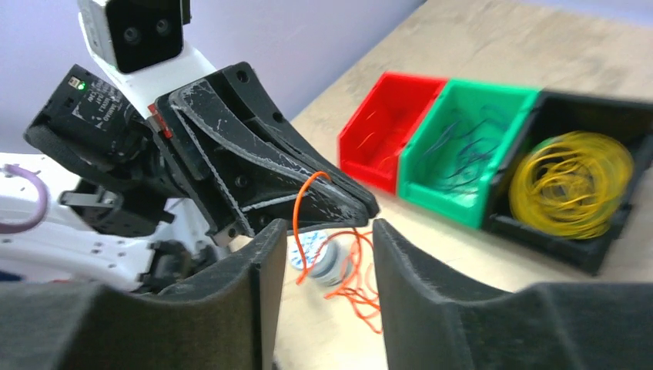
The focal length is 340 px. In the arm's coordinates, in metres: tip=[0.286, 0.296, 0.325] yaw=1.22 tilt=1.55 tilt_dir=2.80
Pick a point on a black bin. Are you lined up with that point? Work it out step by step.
Black bin: at (565, 112)
Where the gripper would land if it went straight down: (465, 353)
Error right in the picture ≈ 0.185 m
Error up in the picture ≈ 0.235 m
Picture right, in the arm's axes = (cos(yaw), sin(yaw)) = (cos(1.22), sin(1.22)) = (0.344, 0.939)
Picture up, in the arm's axes = (-sin(yaw), cos(yaw)) = (-0.939, 0.344)
Move = error right * picture right + error up * picture up = 0.185 * (0.344, 0.939) + 0.235 * (-0.939, 0.344) = (-0.157, 0.255) m
New position = tip + move = (0.286, 0.296) + (-0.157, 0.255) = (0.129, 0.551) m
Length of the move = sqrt((-0.157)^2 + 0.255^2) = 0.299 m
Lined up (within 0.02 m)? 0.299 >= 0.02, so no
